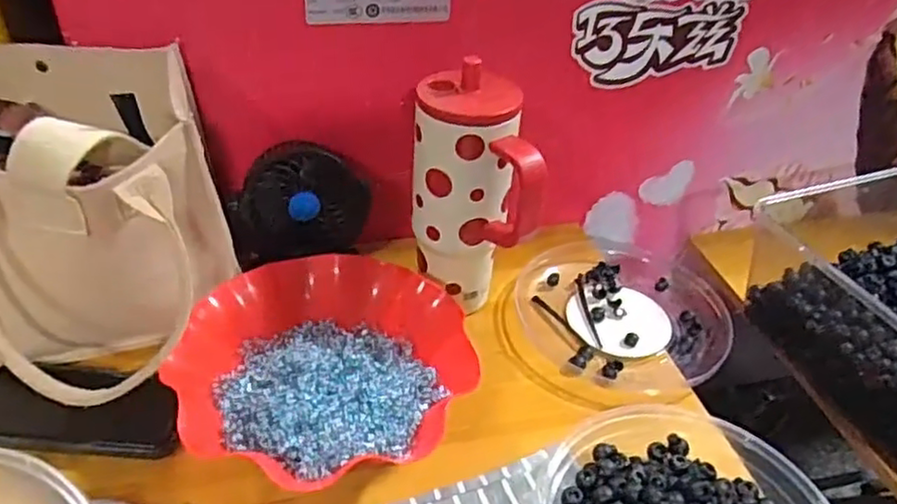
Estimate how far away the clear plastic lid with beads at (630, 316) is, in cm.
65.8
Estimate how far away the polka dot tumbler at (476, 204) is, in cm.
57.4
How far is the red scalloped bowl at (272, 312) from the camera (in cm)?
53.8
